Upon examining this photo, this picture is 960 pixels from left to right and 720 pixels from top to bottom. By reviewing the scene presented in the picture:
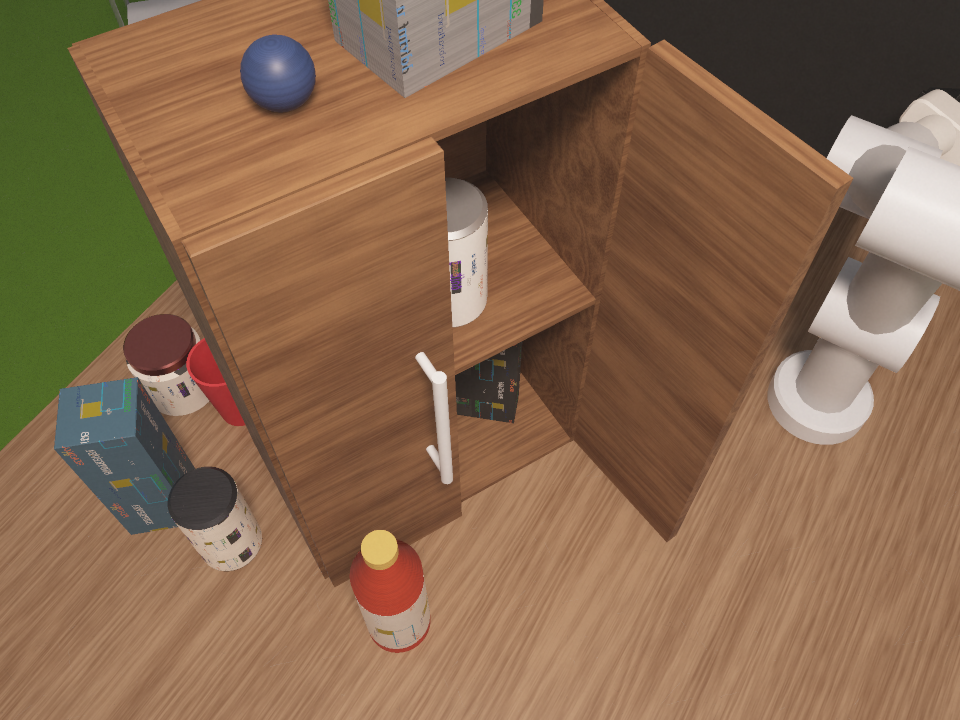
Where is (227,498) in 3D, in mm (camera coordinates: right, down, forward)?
(-241, 132, 828)

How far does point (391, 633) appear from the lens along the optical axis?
0.810 m

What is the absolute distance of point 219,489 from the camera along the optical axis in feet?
2.733

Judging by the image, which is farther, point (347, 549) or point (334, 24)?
point (347, 549)

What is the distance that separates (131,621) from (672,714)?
0.549 meters

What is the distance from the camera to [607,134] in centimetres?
63.1

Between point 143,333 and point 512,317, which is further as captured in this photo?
point 143,333

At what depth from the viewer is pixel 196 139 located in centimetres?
50.4

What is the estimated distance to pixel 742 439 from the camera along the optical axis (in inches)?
39.32

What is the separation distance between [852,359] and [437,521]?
462 millimetres

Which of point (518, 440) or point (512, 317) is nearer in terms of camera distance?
point (512, 317)

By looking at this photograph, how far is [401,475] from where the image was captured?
0.789 m

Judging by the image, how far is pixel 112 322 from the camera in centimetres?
188.9

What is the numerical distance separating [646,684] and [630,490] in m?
0.197

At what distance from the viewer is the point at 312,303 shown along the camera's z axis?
53.8 cm

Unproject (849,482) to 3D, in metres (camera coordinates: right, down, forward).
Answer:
(0.413, 0.137, 0.969)

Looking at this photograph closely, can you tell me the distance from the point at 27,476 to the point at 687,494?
28.46 inches
